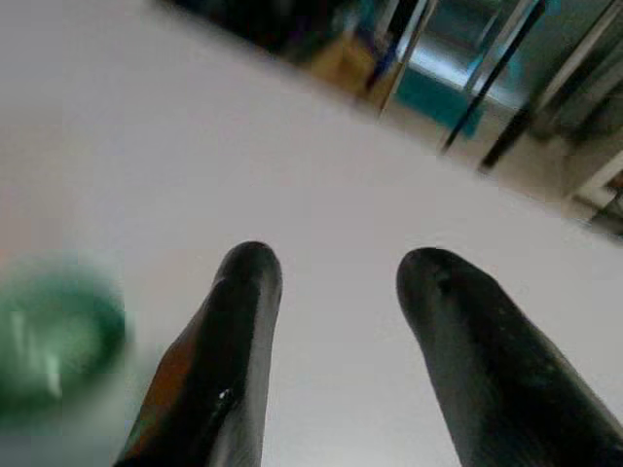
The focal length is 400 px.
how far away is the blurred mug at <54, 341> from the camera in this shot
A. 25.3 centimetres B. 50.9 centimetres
A
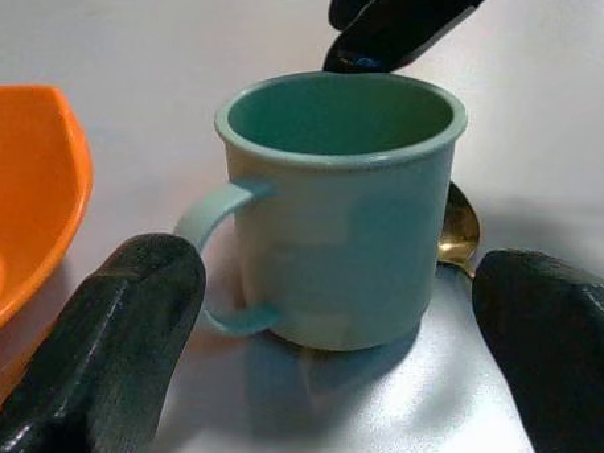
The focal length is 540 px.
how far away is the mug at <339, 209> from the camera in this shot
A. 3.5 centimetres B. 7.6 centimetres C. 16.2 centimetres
C
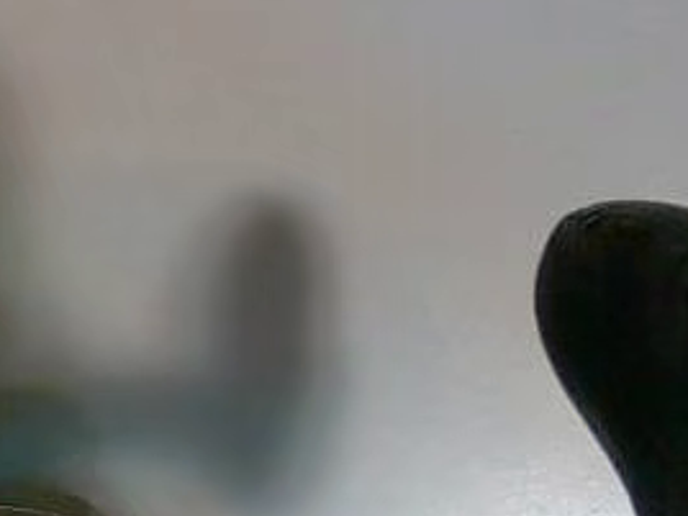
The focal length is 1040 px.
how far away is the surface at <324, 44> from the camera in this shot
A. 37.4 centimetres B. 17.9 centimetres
B
